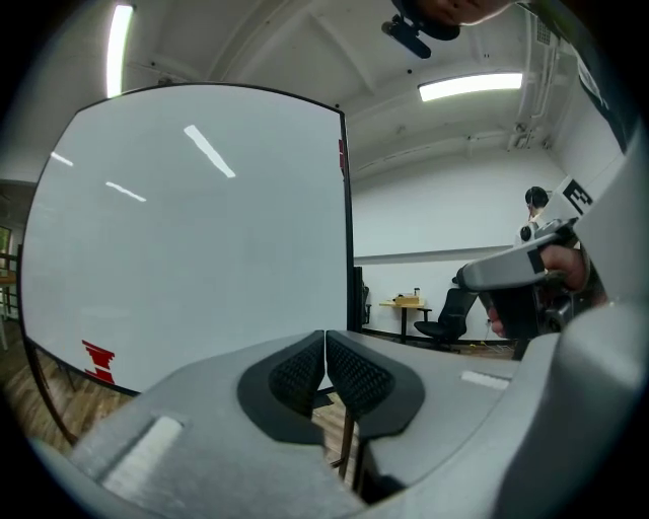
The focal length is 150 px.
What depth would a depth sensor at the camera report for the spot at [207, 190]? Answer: 0.26 meters.
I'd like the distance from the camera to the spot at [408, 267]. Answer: 2.38 meters.
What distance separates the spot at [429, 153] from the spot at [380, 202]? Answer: 1.26 meters.
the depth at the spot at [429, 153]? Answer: 2.01 meters.
